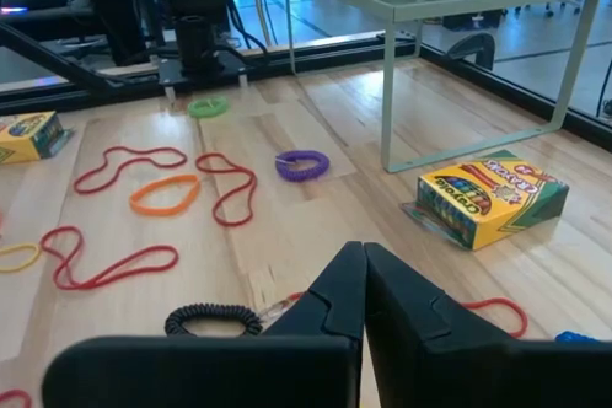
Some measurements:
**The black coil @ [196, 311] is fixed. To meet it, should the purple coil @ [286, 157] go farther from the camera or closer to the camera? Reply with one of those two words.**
Closer.

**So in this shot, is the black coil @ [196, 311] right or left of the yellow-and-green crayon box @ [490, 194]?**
Left.

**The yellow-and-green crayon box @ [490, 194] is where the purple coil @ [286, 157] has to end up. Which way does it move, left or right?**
Right.

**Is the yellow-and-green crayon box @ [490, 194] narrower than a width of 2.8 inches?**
No.

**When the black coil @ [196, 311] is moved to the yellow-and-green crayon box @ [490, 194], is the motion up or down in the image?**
Up.

